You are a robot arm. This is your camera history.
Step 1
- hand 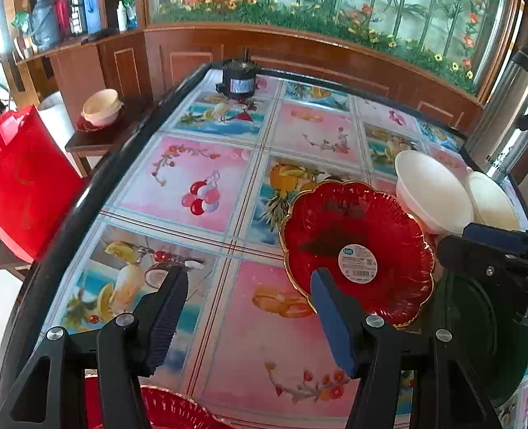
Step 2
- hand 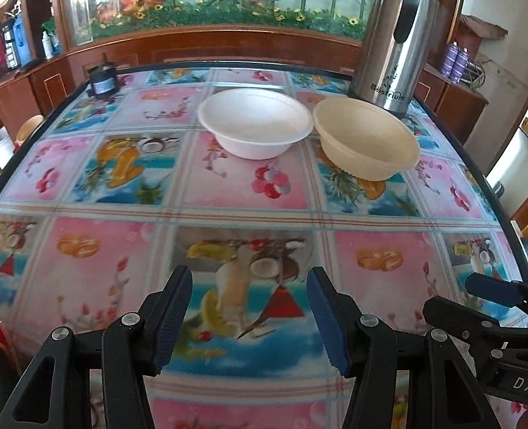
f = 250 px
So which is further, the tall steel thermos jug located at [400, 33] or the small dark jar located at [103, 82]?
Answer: the small dark jar
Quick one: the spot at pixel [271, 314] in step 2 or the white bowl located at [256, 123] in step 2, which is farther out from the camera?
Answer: the white bowl located at [256, 123] in step 2
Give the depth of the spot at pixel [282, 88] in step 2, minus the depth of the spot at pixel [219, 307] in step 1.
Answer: 8.8 inches
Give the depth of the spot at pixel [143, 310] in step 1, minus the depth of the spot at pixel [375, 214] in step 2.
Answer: -6.8 inches
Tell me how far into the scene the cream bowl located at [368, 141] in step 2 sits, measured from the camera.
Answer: 12.8 inches
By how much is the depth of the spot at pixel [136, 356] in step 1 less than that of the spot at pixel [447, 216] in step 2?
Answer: 8.0 inches
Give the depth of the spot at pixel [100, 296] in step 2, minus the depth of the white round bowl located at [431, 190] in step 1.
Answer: -5.1 inches
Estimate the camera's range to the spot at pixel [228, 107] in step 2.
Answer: 11.6 inches
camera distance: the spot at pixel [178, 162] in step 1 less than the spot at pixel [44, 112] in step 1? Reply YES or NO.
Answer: YES
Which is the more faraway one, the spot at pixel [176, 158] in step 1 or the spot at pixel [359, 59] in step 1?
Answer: the spot at pixel [359, 59] in step 1
